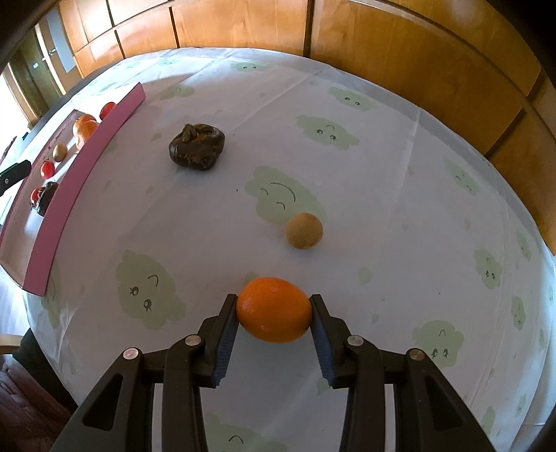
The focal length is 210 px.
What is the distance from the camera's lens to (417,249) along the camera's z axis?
0.15m

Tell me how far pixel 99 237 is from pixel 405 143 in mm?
327

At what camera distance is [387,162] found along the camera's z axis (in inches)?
7.07

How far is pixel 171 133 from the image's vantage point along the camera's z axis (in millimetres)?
185

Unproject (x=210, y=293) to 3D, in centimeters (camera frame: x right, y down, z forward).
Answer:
(-4.1, 3.3, 13.1)

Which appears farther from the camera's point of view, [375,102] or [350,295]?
[375,102]

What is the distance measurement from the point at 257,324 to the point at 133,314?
94mm

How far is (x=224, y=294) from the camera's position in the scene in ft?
0.43

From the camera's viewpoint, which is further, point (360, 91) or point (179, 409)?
point (360, 91)

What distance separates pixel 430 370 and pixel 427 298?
0.338 ft

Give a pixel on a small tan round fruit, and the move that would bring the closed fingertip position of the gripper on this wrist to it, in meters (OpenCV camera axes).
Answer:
[304, 230], offset (0.018, -0.044, 0.002)

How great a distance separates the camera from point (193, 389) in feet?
0.17

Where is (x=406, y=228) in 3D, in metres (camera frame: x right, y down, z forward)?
(0.111, -0.012, 0.154)

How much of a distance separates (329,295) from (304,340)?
3.3cm

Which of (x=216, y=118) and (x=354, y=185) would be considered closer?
(x=354, y=185)

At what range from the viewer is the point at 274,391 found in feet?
0.36

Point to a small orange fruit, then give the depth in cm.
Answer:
[274,309], 9.9 cm

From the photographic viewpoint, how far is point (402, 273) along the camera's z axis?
0.458 ft

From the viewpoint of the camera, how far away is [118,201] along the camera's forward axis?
0.503 ft
